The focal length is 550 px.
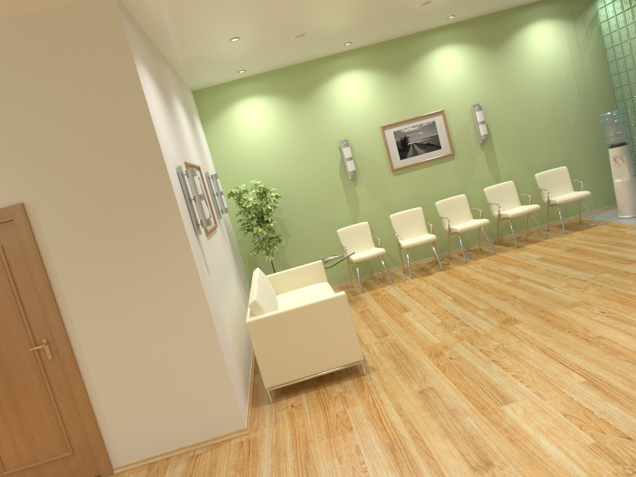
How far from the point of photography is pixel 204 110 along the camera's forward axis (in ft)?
26.0

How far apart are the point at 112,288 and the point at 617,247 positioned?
18.4 ft

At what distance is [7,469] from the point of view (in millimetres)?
4091

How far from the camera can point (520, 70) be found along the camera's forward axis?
8306 millimetres

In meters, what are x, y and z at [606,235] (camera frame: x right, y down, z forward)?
(3.75, -0.04, 7.16)

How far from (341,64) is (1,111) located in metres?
5.20

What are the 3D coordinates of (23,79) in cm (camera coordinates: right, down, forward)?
(-205, -110, 383)

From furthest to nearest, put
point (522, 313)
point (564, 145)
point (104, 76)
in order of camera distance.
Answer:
point (564, 145), point (522, 313), point (104, 76)

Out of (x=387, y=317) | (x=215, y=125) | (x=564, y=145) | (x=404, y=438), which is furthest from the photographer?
(x=564, y=145)

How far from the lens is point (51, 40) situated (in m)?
3.82

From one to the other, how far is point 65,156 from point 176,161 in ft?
2.93

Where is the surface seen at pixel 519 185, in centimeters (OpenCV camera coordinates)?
(310, -82, 848)

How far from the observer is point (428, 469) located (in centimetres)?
312

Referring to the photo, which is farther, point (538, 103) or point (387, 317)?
point (538, 103)

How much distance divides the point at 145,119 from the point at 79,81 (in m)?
0.51

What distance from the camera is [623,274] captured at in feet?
18.0

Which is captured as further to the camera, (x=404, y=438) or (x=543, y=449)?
(x=404, y=438)

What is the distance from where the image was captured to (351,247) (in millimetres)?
8086

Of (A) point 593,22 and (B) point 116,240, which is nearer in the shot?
(B) point 116,240

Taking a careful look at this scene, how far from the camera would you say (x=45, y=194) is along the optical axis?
3.92 meters

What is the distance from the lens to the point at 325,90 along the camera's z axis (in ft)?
26.5

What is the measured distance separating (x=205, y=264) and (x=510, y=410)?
8.32 ft

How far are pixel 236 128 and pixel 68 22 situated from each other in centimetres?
422
